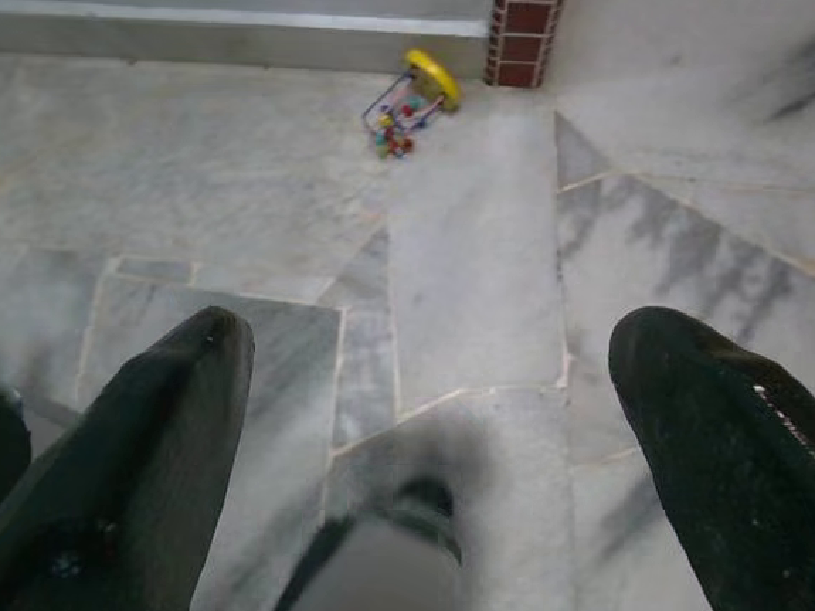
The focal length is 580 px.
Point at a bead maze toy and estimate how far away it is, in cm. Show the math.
Location: (425, 90)
Edges: (373, 139), (444, 68)
Size in pixels = √((444 − 373)² + (139 − 68)²) = 100 px
True size ≈ 13.0 cm
Depth = focal length × true size ÷ size in pixels = 580 × 13.0 ÷ 100 = 75.4 cm
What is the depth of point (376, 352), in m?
0.684
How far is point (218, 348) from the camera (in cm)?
8.5
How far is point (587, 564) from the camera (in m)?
0.608
